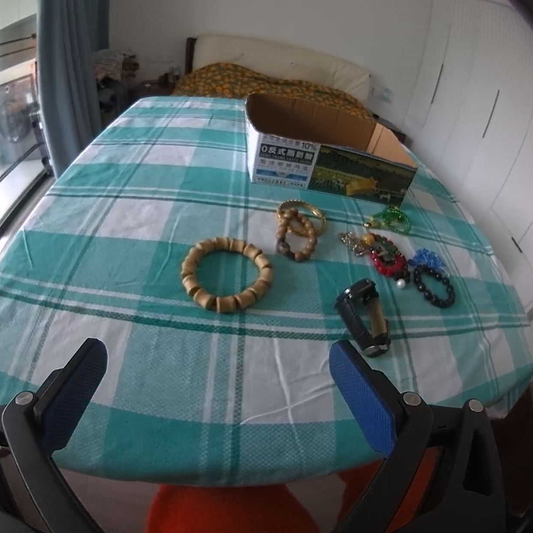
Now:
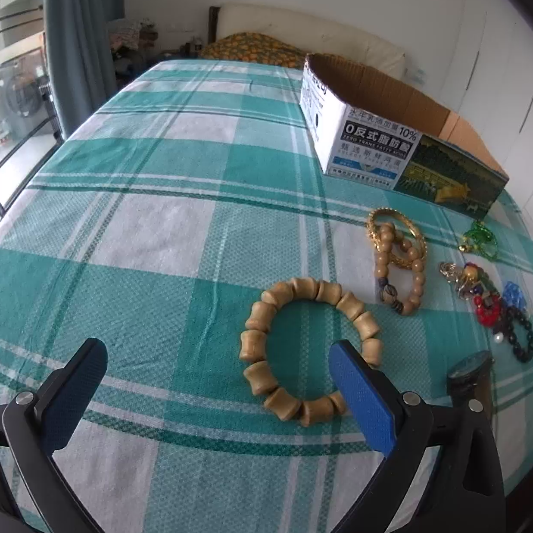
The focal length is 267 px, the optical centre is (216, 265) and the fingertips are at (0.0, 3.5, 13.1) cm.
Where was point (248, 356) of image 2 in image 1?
[184, 272]
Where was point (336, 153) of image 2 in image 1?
[257, 166]
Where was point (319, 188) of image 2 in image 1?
[245, 191]
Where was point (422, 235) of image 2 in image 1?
[324, 216]
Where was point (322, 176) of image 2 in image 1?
[249, 184]
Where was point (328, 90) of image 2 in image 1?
[250, 123]
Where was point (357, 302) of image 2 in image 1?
[255, 248]
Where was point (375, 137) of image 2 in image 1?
[283, 152]
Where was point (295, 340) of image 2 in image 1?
[215, 269]
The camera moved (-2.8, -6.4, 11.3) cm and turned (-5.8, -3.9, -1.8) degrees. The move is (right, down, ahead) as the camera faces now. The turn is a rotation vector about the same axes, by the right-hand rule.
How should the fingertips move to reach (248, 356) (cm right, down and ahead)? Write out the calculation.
In image 1: (184, 272)
Lens distortion: small
Corrected for the turn = (184, 272) rotated by (5.8, 3.9, 1.8) degrees = (202, 244)
Parallax in y = 244 - 356 = -112 px
Pixels from centre = 244 - 265 = -21 px
Depth = (focal length * move down - pixels from centre * move ahead) / parallax = (267 * (-6.4) - (-21) * 11.3) / (-112) = (-1708.8 - (-237.3)) / (-112) = -1471.5 / (-112) = 13.1 cm
Right of the camera ~ 1.7 cm
Down from the camera ~ 4.7 cm
Offset = (right, down, depth) - fingertips = (1.7, 4.7, 13.1) - (0.0, 3.5, 13.1) = (1.7, 1.2, 0.0) cm
Would closing now pinch that exact spot? maybe
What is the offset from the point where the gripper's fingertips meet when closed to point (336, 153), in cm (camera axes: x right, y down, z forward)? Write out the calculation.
In image 1: (257, 166)
Lens distortion: too large to triangulate
Depth ~ 21.9 cm
Right of the camera ~ 11.4 cm
Down from the camera ~ -10.7 cm
Offset = (right, down, depth) - fingertips = (11.4, -10.7, 21.9) - (0.0, 3.5, 13.1) = (11.4, -14.2, 8.8) cm
Would closing now pinch that exact spot? no
